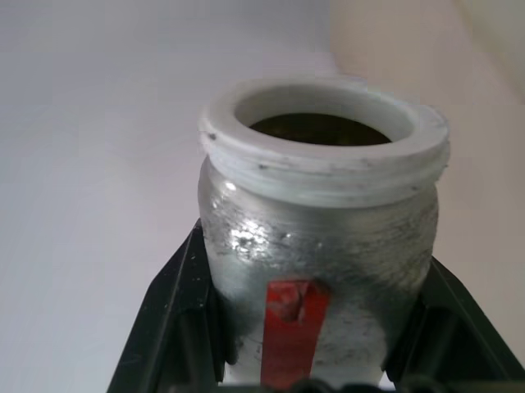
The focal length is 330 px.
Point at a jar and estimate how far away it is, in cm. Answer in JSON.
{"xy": [336, 214], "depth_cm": 5.2}
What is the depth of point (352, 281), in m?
0.06
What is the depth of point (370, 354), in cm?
6.4
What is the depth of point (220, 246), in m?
0.06
